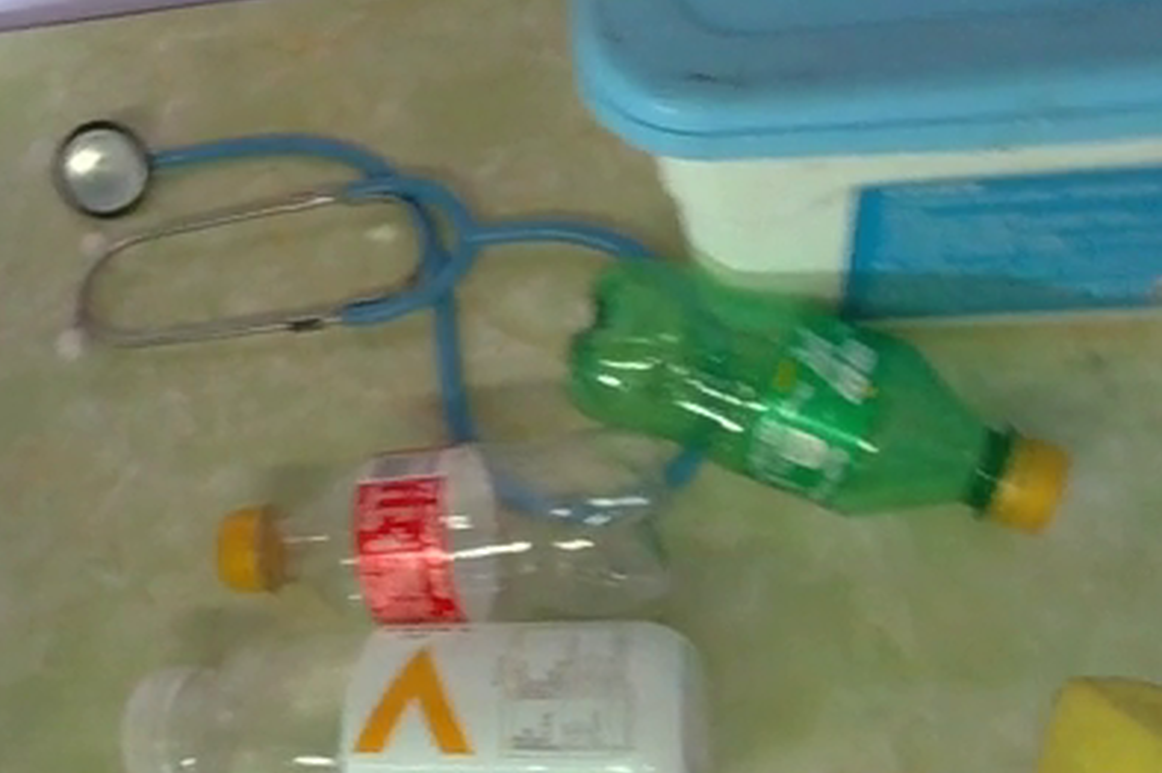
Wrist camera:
I'm trying to tell which is farther from the camera, the green bottle or the blue stethoscope.
Answer: the blue stethoscope
Could you tell me how far apart the green bottle seen at (797, 399) and the blue stethoscope seen at (104, 163) really are (millimetres)? No need to be exact.
Answer: ~332 millimetres
Quick check: width of the green bottle (millimetres)? No need to be exact.
Answer: ~57 millimetres
Actual length of the green bottle, please. Answer in millimetres. No need to be exact.
Answer: ~156 millimetres
